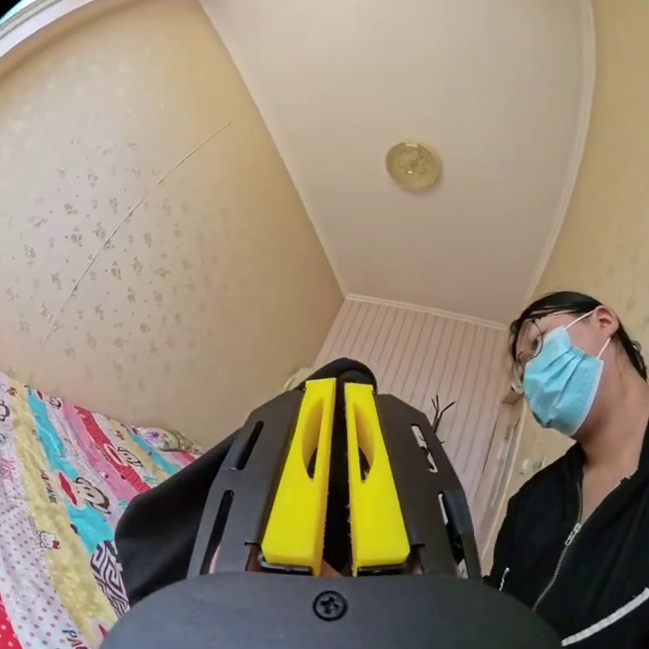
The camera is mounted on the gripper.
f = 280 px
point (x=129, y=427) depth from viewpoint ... 4 ft
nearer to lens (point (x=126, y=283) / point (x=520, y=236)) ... point (x=126, y=283)
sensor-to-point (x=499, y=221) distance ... 6 ft
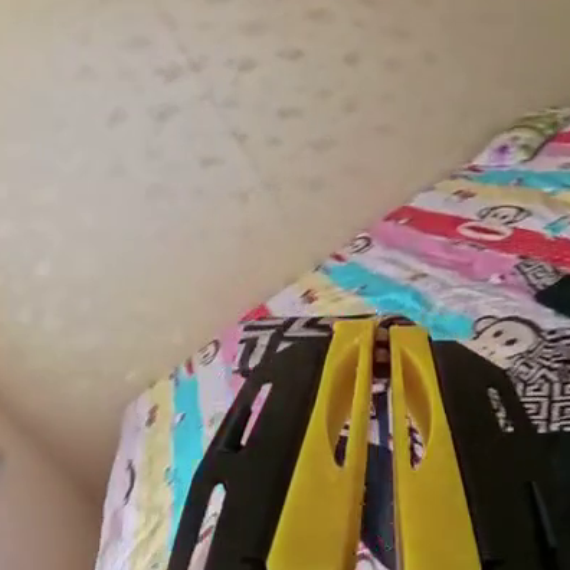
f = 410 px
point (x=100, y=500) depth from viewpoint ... 5 ft
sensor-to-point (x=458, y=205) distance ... 4 ft
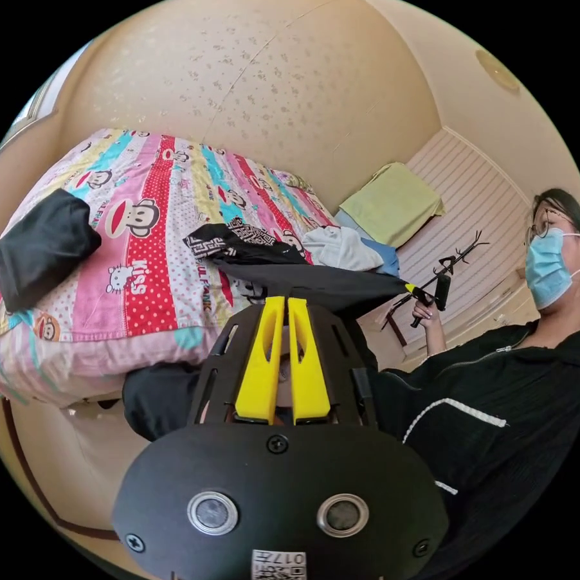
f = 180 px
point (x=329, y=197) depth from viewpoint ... 7 ft
